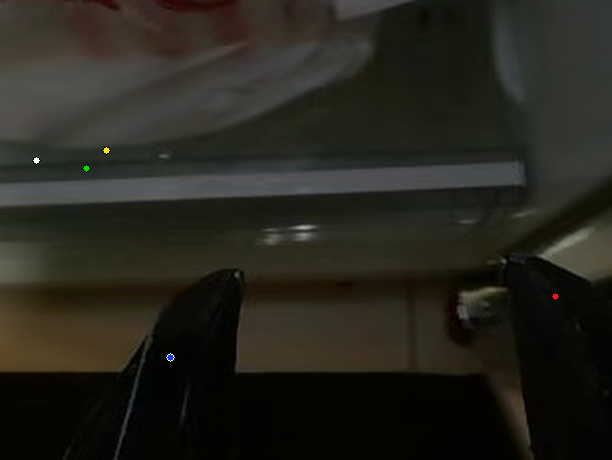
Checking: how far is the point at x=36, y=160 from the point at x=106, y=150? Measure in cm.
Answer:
3 cm
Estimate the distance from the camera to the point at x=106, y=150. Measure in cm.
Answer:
36 cm
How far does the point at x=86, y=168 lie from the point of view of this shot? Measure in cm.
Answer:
37 cm
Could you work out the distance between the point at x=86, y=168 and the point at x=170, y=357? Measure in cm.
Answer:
29 cm
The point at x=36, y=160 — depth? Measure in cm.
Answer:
37 cm
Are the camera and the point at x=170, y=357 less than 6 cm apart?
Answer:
No
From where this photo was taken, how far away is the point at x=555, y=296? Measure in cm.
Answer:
10 cm
